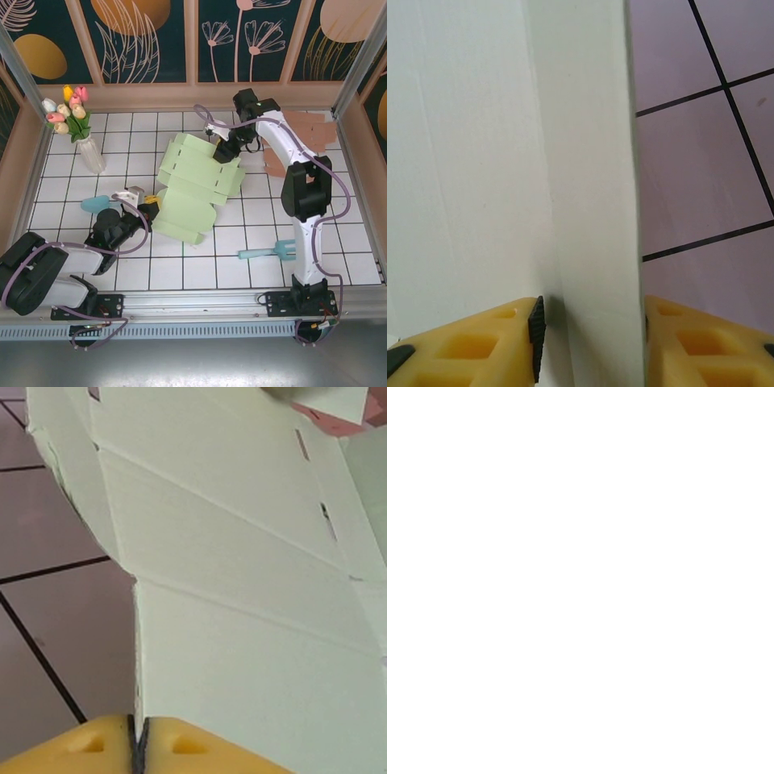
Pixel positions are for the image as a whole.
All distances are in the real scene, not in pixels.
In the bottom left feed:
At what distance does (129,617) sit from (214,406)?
0.421 feet

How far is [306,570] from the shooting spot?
215mm

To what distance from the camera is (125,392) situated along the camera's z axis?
0.168 m

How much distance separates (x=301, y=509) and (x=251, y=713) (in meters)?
0.112

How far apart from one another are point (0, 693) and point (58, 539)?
119 mm

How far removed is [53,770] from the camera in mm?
72

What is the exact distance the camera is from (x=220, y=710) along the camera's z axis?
13.9cm

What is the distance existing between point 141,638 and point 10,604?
6.61 inches

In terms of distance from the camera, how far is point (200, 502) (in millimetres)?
175

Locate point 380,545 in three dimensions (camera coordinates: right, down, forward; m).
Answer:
(0.092, -0.018, 0.288)

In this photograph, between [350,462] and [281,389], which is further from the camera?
[350,462]

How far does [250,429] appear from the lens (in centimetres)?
23.2

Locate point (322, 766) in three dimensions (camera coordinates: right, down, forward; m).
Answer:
(0.036, 0.053, 0.169)

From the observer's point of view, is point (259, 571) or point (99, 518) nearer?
point (99, 518)

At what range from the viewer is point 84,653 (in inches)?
10.59

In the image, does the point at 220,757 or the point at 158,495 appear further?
the point at 158,495

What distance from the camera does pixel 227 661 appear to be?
150 mm
